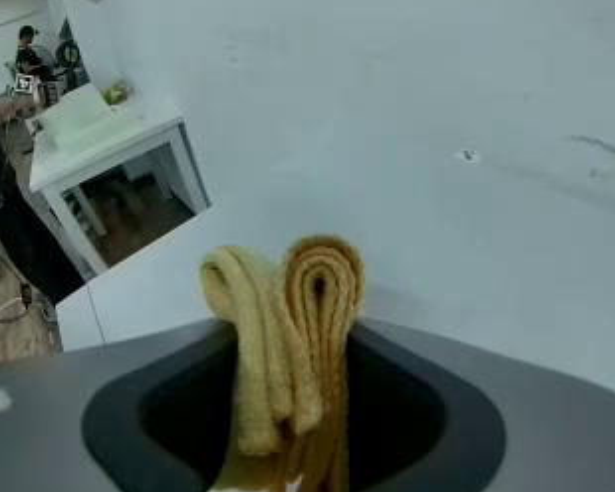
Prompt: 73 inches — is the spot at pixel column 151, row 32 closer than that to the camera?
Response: yep

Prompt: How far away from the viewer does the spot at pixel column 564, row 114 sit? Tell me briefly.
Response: Approximately 9.1 inches.

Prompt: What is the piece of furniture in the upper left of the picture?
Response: It is a white table with straight legs.

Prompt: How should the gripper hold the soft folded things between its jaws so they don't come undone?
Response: Pinch firmly, keeping the layers together.

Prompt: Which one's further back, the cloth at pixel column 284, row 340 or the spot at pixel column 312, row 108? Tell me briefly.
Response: Farther: the spot at pixel column 312, row 108

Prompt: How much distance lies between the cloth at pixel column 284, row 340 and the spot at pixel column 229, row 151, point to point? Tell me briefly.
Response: About 34.2 inches, straight-line.

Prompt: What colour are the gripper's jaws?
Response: Black or dark grey.

